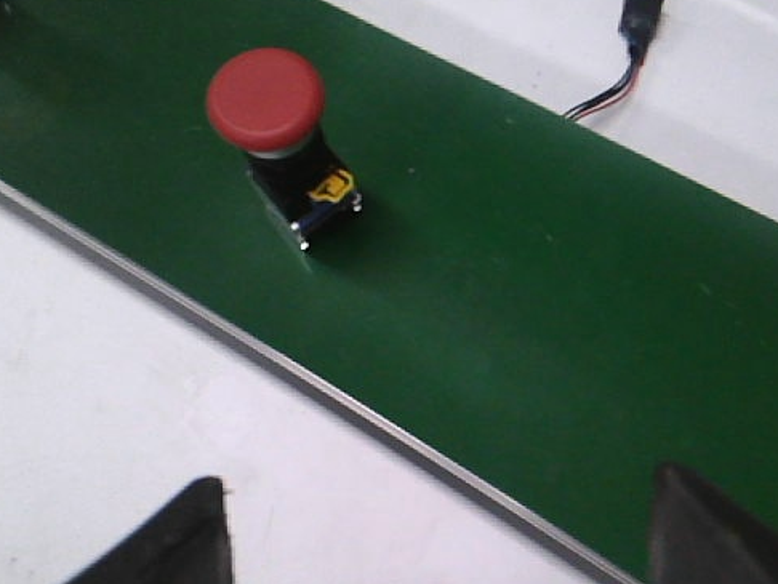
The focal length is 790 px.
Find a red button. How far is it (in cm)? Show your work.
Location: (268, 95)
Endpoints: (207, 100), (324, 100)
Size in pixels = 324 - 207 = 117 px
Physical size ≈ 3.5 cm
Distance from the camera = focal length · physical size / size in pixels = 790 · 3.5 / 117 = 23.6 cm
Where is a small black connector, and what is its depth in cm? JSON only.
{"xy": [641, 7], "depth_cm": 41.4}
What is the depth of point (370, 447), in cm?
35.6
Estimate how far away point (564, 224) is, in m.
0.313
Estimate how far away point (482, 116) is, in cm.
33.2
